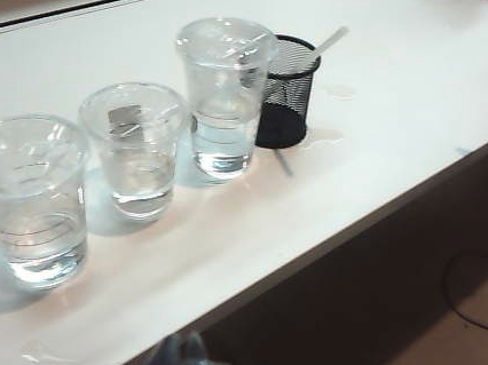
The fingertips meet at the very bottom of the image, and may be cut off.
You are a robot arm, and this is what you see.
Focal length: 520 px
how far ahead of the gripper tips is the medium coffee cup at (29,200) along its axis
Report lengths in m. 0.228 m
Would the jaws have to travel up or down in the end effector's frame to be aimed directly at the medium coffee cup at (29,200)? Down
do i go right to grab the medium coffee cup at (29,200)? No
